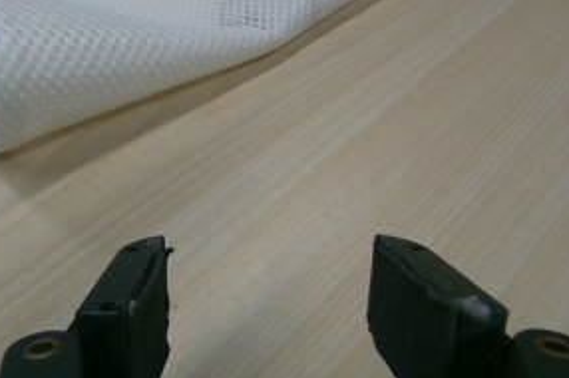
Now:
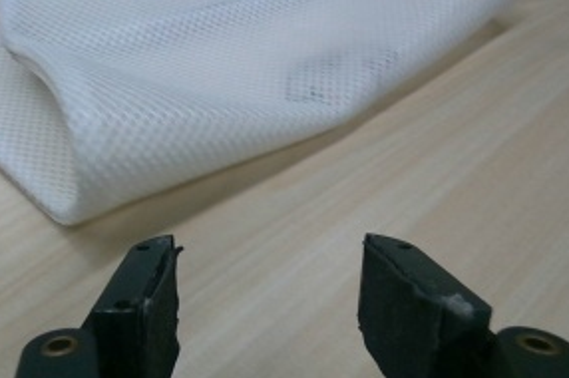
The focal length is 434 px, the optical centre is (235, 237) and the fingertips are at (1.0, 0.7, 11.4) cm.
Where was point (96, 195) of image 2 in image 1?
[14, 118]
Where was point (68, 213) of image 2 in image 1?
out of view
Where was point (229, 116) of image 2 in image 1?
[153, 36]
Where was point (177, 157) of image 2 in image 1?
[99, 79]
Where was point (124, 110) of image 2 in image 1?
[36, 27]
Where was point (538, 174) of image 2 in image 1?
[472, 92]
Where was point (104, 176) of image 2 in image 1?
[19, 95]
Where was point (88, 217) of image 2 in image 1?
[12, 145]
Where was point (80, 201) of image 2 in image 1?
out of view
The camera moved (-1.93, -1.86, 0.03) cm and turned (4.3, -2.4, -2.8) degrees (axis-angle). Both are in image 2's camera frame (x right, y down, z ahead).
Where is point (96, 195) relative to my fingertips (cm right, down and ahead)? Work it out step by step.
Match in image 1: (14, 118)
Lens distortion: small
Corrected for the turn = (14, 118) rotated by (-4.3, 2.4, 2.8) degrees = (45, 145)
Parallax in x = 45 - 96 = -51 px
Pixels from centre = 45 - 235 = -190 px
Depth = (focal length × move right - pixels from centre × move ahead) / parallax = (434 × (-1.93) - (-190) × 0.03) / (-51) = (-837.62 - (-5.7)) / (-51) = -831.92 / (-51) = 16.3 cm
Right of the camera = (x - centre x) × depth / focal length = (96 - 235) × 16.3 / 434 = -5.2 cm
Down from the camera = (y - centre y) × depth / focal length = (195 - 237) × 16.3 / 434 = -1.6 cm
From the fingertips = (right, down, depth) - fingertips = (-5.2, -1.6, 16.3) - (1.0, 0.7, 11.4) = (-6.2, -2.3, 4.9) cm
Would closing now pinch that exact spot? no
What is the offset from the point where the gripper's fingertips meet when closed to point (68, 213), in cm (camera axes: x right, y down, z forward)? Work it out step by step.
Match in image 1: out of view, so can't triangulate
Depth ≈ 17.2 cm
Right of the camera = (x - centre x) × depth / focal length = (68 - 235) × 17.2 / 434 = -6.6 cm
Down from the camera = (y - centre y) × depth / focal length = (213 - 237) × 17.2 / 434 = -1.0 cm
From the fingertips = (right, down, depth) - fingertips = (-6.6, -1.0, 17.2) - (1.0, 0.7, 11.4) = (-7.6, -1.7, 5.8) cm
Would closing now pinch that exact spot? no
